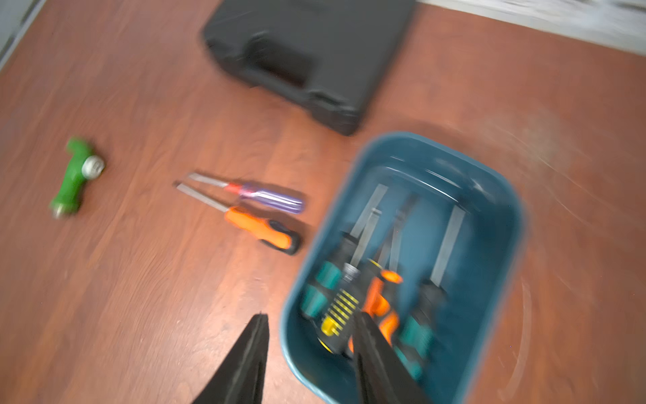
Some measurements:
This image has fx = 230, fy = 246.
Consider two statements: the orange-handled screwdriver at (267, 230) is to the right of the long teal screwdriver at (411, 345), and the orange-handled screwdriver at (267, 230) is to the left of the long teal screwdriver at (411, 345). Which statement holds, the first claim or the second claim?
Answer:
the second claim
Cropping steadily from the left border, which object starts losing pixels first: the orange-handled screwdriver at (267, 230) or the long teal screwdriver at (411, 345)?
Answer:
the orange-handled screwdriver
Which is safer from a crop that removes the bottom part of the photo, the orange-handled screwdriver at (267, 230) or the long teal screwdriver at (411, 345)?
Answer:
the orange-handled screwdriver
